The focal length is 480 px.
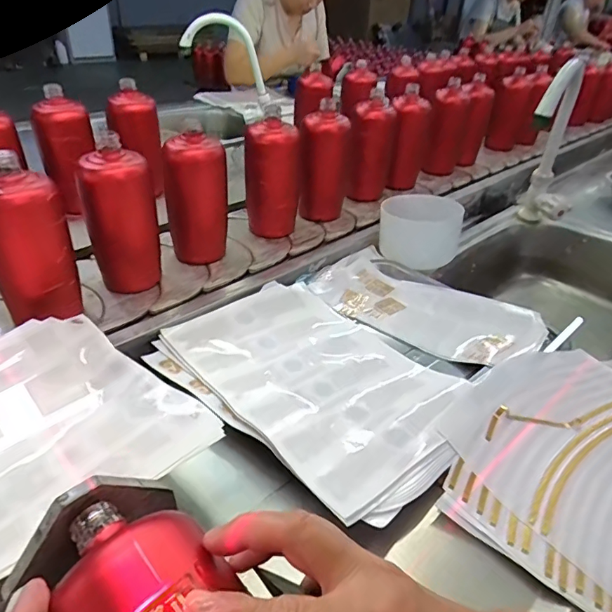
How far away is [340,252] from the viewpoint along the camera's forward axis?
743 millimetres

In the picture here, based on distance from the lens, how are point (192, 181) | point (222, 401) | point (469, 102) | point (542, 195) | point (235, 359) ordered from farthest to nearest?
1. point (469, 102)
2. point (542, 195)
3. point (192, 181)
4. point (235, 359)
5. point (222, 401)

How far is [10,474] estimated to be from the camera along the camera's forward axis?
0.355 meters

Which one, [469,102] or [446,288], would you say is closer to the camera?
[446,288]

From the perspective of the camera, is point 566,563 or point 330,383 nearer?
point 566,563

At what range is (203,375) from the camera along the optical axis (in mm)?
492

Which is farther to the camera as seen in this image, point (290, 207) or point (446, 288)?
point (290, 207)

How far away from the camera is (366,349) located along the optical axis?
561 millimetres

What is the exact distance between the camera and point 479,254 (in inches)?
38.78

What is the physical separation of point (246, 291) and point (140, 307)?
0.440 ft

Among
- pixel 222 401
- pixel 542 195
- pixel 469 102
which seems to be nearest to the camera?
pixel 222 401

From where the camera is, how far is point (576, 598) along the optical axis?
33.5 centimetres

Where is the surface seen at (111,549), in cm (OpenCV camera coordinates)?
(-9.6, 12.0, 23.6)

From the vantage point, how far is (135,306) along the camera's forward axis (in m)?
0.596

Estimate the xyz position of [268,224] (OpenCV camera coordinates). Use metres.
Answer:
(-0.060, -0.129, 0.766)

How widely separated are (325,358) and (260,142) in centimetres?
34.6

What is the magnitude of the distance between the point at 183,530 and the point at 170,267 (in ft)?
1.578

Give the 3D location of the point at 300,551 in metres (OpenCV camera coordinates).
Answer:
(-0.003, 0.114, 0.222)

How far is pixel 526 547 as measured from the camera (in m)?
0.367

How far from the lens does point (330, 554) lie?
0.723 feet

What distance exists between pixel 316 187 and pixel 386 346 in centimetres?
36.4

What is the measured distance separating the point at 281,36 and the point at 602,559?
1930mm

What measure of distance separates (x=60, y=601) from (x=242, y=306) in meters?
0.402
